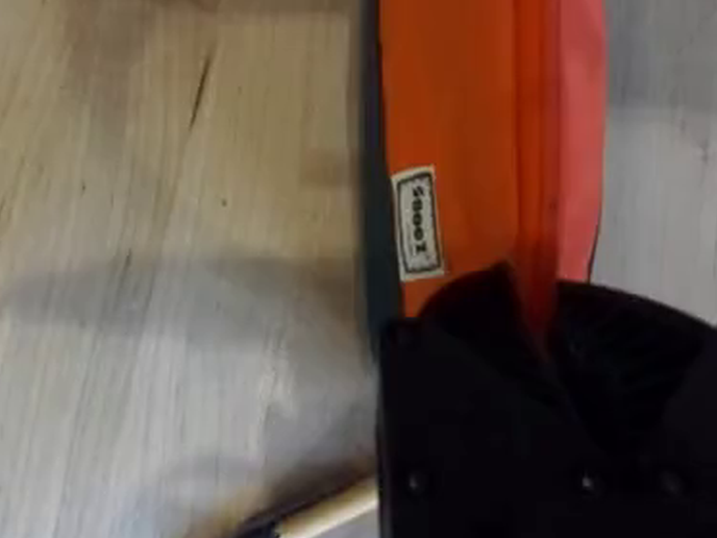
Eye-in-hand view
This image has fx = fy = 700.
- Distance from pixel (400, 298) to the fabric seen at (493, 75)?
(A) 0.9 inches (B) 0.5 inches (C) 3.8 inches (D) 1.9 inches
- (C) 3.8 inches
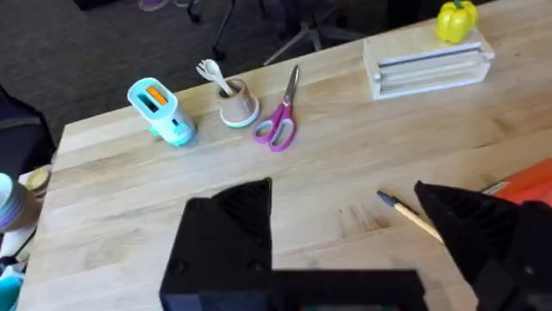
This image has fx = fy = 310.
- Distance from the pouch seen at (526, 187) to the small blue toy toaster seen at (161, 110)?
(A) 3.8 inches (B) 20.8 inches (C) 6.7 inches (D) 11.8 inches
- (B) 20.8 inches
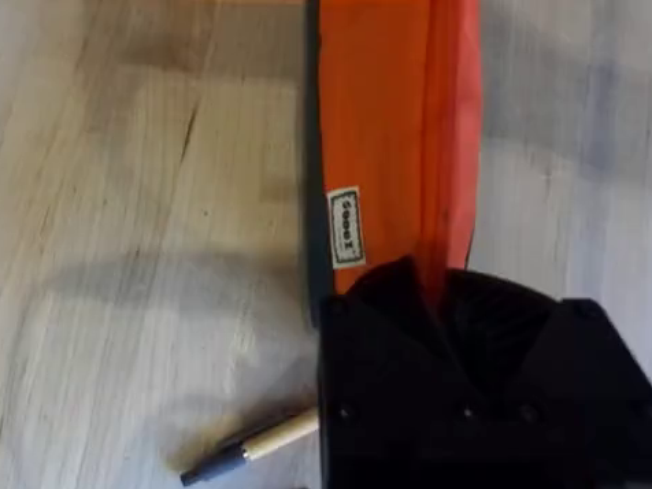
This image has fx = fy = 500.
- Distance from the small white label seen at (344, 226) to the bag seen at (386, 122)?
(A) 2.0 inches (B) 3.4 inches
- (A) 2.0 inches
